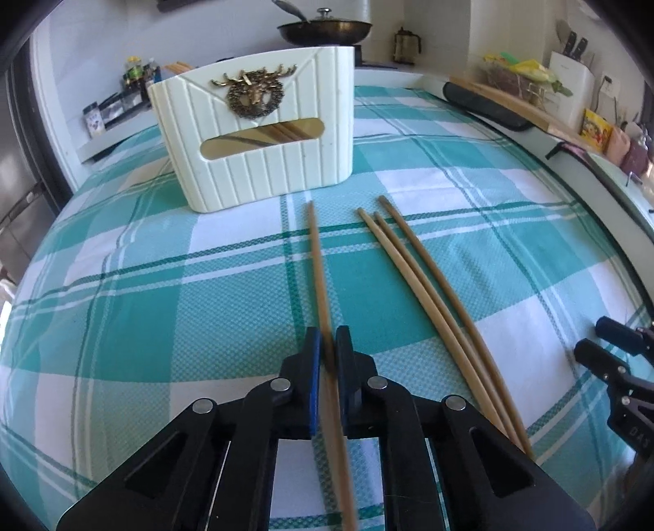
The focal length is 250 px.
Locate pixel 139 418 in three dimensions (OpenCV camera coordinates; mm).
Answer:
(-104, 84, 95)

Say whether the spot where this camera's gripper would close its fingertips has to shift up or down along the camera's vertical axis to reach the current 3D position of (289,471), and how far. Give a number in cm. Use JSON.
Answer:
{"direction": "down", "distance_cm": 5.5}

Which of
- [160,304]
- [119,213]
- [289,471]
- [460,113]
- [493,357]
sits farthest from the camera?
[460,113]

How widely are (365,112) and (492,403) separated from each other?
43.7cm

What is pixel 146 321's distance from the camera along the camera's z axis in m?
0.14

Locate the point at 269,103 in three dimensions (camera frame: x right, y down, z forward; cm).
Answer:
(-3.8, -11.5, 14.4)

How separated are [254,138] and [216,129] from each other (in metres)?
0.03

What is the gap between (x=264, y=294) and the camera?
147mm

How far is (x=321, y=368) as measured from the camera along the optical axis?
0.12 m

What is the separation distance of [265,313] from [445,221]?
15.2cm

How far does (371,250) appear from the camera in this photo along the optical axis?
0.17 metres

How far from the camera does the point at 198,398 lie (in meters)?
0.11

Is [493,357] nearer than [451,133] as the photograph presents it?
Yes

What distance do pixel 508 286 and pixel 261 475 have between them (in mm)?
177

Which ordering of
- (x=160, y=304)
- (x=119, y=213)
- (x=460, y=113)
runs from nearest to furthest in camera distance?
(x=160, y=304) → (x=119, y=213) → (x=460, y=113)

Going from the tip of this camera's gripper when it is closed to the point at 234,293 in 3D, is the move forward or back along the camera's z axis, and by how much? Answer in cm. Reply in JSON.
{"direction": "forward", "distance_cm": 1.8}

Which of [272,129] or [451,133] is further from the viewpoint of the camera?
[451,133]

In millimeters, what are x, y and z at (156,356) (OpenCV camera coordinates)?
(-101, 52, 121)

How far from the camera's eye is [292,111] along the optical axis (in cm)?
15.5

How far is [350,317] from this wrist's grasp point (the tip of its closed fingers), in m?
0.02

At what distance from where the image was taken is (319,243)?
0.17m

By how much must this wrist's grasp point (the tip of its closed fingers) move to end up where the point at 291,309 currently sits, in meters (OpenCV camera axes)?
(-0.018, -0.013, 0.009)

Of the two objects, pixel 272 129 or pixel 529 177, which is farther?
pixel 529 177

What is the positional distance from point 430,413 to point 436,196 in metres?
0.19

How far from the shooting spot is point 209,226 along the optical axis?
0.19 metres

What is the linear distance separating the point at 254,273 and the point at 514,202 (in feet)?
0.85

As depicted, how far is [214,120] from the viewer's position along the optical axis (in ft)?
0.47
